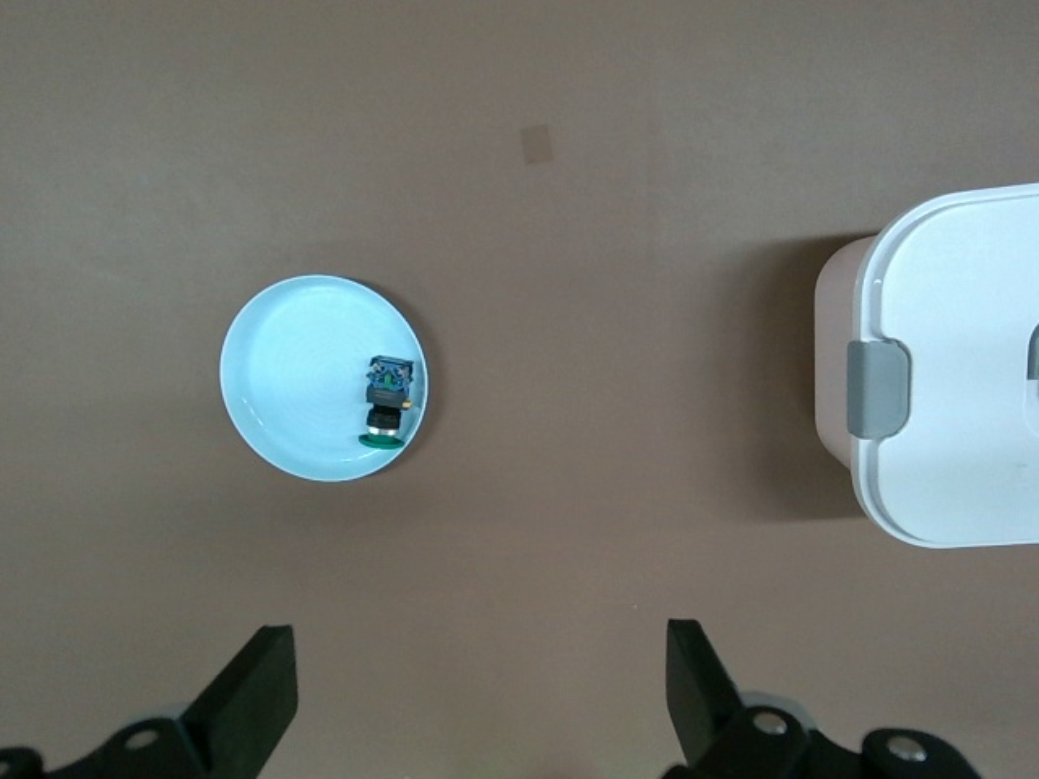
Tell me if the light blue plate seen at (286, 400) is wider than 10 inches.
No
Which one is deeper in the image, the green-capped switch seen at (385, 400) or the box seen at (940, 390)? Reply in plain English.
The green-capped switch, I'd say.
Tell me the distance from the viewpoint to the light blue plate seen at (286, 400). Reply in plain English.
Depth: 22.8 inches.
